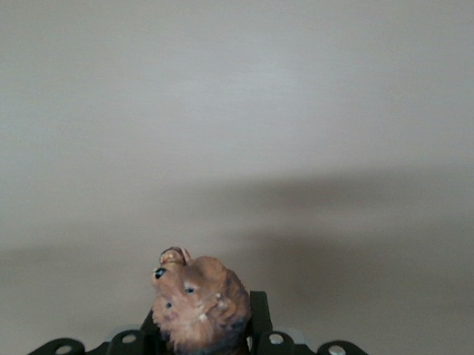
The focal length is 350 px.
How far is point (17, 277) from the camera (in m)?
0.333
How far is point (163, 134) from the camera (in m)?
0.300
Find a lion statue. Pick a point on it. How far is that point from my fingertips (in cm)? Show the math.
Where the fingertips would meet: pixel (211, 311), depth ≈ 16.4 cm
Lion statue: pixel (199, 305), depth ≈ 12.2 cm
Forward = object depth − fingertip depth = 12.2 − 16.4 = -4.2 cm
Right of the fingertips ≈ -0.2 cm
Down from the fingertips ≈ -1.8 cm
Straight-line distance = √(forward² + right² + down²) = √((-4.2)² + (-0.2)² + (-1.8)²) = 4.6 cm
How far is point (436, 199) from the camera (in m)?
0.282
